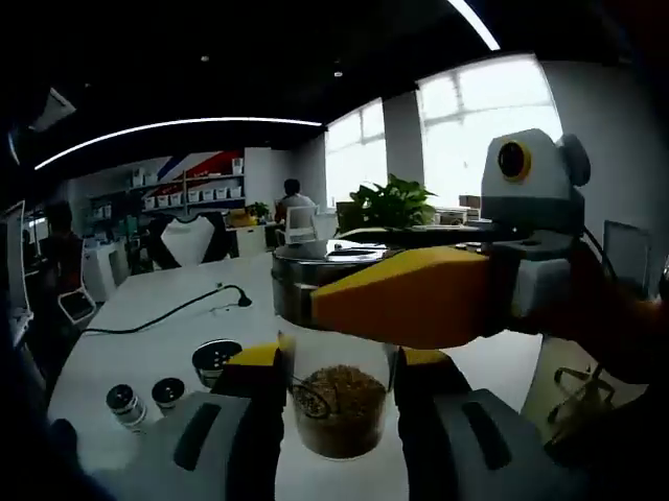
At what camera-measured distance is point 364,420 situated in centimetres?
8.2

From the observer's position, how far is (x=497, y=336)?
1.092 feet

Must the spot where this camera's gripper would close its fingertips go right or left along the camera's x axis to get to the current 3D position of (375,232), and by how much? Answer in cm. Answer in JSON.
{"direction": "right", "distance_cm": 2.2}

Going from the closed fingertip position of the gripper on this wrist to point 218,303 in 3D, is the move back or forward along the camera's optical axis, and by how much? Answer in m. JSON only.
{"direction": "forward", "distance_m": 0.413}

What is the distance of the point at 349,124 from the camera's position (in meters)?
3.588

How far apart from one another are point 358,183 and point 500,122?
8.265ft

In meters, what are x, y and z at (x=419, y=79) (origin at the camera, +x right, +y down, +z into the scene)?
(1.044, -2.255, 2.155)

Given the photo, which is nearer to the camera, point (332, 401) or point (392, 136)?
point (332, 401)

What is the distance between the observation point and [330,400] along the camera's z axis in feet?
0.257

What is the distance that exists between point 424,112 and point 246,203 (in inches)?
166.79

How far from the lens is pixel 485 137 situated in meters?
1.760

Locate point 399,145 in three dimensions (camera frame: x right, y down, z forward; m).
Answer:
(0.804, -1.420, 2.723)

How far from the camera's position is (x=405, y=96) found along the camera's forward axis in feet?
7.952

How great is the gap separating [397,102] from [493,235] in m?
3.275

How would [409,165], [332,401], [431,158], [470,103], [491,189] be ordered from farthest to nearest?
[409,165] > [431,158] > [470,103] > [491,189] > [332,401]

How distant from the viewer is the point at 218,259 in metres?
1.065

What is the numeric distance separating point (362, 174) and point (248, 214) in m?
1.940

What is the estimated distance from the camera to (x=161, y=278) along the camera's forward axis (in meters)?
0.720

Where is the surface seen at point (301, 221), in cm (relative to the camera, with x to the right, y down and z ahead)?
(-49.7, -33.3, 269.5)

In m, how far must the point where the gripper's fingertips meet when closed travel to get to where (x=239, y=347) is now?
0.121

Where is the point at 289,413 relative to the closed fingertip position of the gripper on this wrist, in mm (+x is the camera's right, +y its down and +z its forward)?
(-65, 163, 94)

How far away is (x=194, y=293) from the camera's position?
1.938 feet

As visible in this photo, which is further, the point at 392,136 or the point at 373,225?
the point at 392,136

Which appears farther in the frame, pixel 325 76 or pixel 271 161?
pixel 271 161

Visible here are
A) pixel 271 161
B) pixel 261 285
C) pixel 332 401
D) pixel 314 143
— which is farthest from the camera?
pixel 271 161

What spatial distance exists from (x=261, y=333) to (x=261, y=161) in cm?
543.0

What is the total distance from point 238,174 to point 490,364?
543.3 centimetres
